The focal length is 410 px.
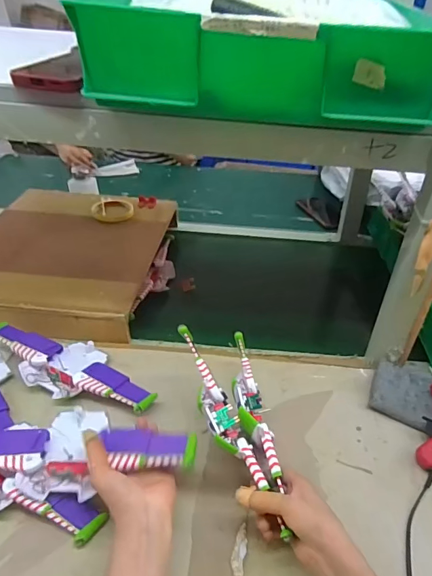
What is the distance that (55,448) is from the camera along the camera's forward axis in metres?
0.485

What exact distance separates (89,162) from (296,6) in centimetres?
95.3

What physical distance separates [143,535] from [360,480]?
28.6cm

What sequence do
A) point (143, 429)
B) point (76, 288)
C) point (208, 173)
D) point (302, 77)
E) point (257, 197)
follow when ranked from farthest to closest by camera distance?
1. point (208, 173)
2. point (257, 197)
3. point (76, 288)
4. point (143, 429)
5. point (302, 77)

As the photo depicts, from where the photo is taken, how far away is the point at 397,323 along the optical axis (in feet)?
1.928

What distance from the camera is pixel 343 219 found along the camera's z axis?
0.996 metres

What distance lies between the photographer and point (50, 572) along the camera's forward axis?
40.6cm

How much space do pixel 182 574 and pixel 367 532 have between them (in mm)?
220

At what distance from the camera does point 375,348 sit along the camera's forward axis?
62.8cm

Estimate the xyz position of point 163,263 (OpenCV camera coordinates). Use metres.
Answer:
(-0.105, -0.043, 0.889)

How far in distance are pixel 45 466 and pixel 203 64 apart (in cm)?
45.8

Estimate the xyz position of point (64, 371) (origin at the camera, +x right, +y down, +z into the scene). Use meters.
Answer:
(-0.224, 0.129, 0.621)

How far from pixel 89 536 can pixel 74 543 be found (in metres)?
0.017

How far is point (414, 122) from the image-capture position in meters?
0.429

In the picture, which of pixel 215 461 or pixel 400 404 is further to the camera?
pixel 400 404

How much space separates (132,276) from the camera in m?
0.782

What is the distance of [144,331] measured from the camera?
815 millimetres

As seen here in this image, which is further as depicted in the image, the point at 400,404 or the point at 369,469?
the point at 400,404

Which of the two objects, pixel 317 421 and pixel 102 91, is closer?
pixel 102 91

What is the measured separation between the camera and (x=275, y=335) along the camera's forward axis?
1.319m

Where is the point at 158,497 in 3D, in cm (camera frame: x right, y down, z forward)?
(-5.9, 21.5, 39.2)

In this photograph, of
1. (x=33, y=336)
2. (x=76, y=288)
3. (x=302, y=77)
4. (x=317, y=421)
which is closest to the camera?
(x=302, y=77)

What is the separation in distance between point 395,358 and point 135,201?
67.2 cm
